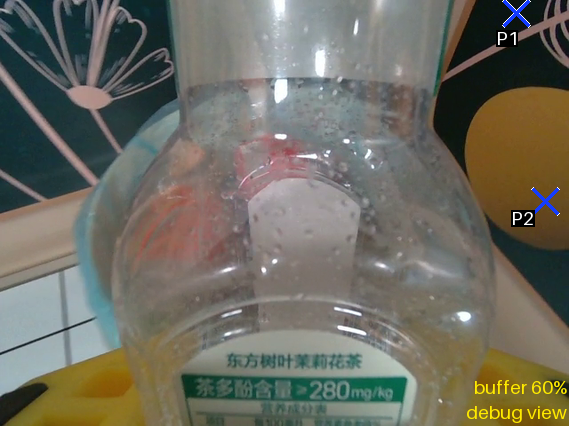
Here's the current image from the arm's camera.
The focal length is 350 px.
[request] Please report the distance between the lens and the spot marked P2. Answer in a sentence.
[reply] From the viewpoint of this photo, the spot marked P2 is 36.7cm away.
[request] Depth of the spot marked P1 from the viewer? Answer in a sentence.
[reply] The spot marked P1 has a depth from the camera of 33.2cm.
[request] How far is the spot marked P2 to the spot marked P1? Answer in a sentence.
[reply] Measured in 3D, the distance from the spot marked P2 to the spot marked P1 is 18.9cm.
